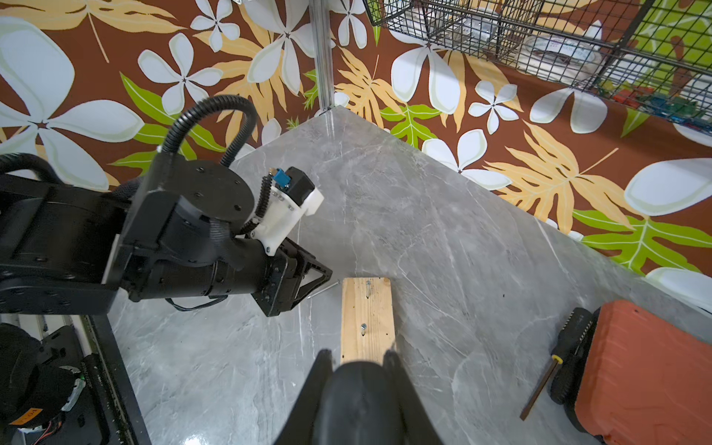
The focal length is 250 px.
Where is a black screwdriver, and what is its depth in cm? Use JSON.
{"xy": [572, 332], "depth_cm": 37.4}
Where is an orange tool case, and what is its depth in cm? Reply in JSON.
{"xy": [641, 401], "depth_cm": 29.8}
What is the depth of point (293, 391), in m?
0.355
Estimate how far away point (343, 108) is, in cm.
78.8
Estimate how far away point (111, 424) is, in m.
0.334
